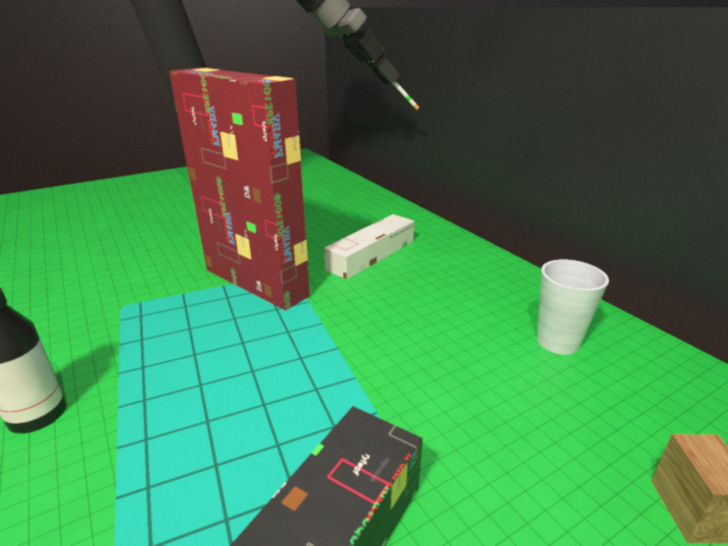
What's the distance between the box at <368, 246> and the cup at <568, 304> in mm? Tell me briefly.
Approximately 322 mm.

Which sits in front relative to the camera, the cup at <568, 304> or the box at <368, 246>? Tell me briefly.
The cup, it seems.

How far away does point <278, 487> sit from the point where this was shot in mm? Tell me briefly.
Roughly 420 mm.

Which one's further back, the block at <695, 486> or point <672, 206>? Tell me briefly.
Farther: point <672, 206>

